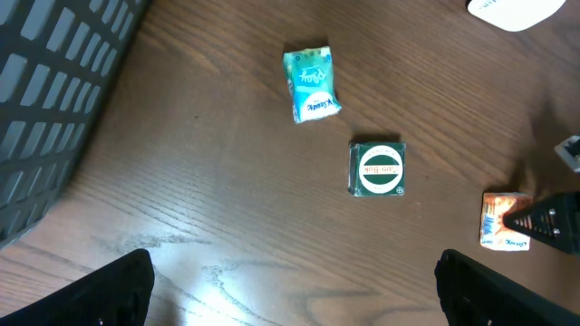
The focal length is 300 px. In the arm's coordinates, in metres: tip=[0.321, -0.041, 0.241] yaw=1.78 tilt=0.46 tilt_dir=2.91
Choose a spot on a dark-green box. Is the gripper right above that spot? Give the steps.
Dark-green box: at (377, 158)
Going straight down, the gripper lands at: (246, 183)
Error right in the picture ≈ 0.149 m
Error up in the picture ≈ 0.031 m
Picture right, in the arm's axes = (cos(yaw), sin(yaw)) = (cos(1.78), sin(1.78)) = (-0.208, 0.978)
Picture up, in the arm's axes = (-sin(yaw), cos(yaw)) = (-0.978, -0.208)
Move = error right · picture right + error up · picture up = 0.149 · (-0.208, 0.978) + 0.031 · (-0.978, -0.208) = (-0.061, 0.139) m
New position = tip + move = (0.321, -0.041) + (-0.061, 0.139) = (0.260, 0.098) m
Distance to move = √((-0.061)² + 0.139²) = 0.152 m
Lined up (within 0.02 m)? 0.152 ≥ 0.02, so no
